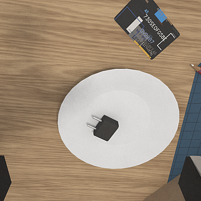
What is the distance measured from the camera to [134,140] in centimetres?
39.0

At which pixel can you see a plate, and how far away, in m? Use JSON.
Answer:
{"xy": [125, 105], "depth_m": 0.352}

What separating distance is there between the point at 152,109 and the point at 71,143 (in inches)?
6.12

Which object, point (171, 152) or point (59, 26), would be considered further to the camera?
point (171, 152)

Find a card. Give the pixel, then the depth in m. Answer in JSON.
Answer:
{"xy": [147, 26], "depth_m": 0.293}

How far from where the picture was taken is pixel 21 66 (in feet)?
1.044

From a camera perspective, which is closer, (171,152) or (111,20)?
(111,20)

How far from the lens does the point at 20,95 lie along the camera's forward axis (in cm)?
34.3

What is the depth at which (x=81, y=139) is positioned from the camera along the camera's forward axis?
1.236 feet

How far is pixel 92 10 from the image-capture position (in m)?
0.282

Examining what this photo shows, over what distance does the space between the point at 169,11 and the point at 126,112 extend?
0.169 meters

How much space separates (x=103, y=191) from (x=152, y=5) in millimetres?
388

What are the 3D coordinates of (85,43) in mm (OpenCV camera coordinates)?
(-22, -84, 303)

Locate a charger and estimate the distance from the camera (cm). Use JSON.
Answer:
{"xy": [104, 127], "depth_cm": 35.0}

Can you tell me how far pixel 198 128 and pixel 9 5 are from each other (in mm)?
372

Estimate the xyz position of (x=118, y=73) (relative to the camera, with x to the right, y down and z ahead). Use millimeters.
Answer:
(27, -40, 307)

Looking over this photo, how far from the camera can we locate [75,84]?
1.100 ft

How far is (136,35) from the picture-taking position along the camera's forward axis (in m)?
0.299

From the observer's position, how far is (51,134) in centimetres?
38.4
